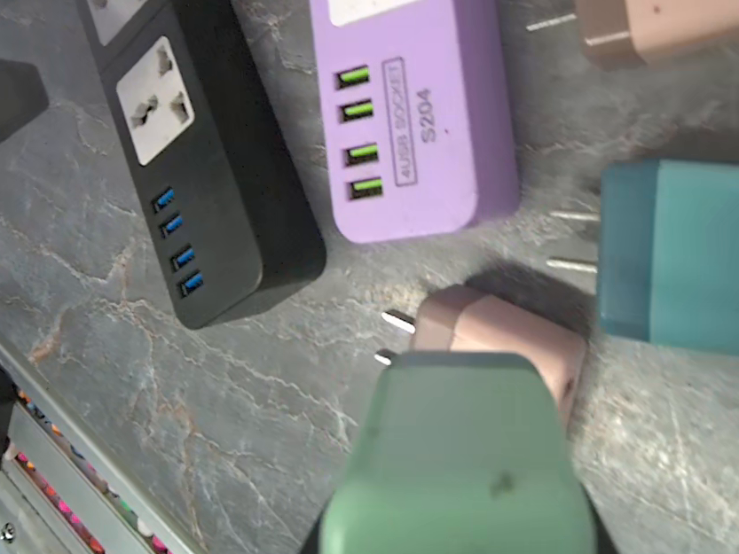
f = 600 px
Q: Depth reading at point (279, 174) (m)?
A: Estimated at 0.221 m.
Q: Estimate the distance between the camera and point (624, 382). [m]
A: Somewhere near 0.170 m.
Q: How far apart are point (658, 65) and point (133, 440) in real space, point to point (m)?
A: I get 0.275 m.
Q: From this vantage point, how far off is point (19, 249) (m)?
A: Somewhere near 0.357 m.
Q: How far from the camera would you say point (141, 171) is (m)?
A: Roughly 0.236 m.
Q: How much distance separates the camera from point (689, 170) (m)?
A: Estimated at 0.127 m.
Q: Does point (658, 65) sit beyond the 0.1 m mark from the camera?
A: yes
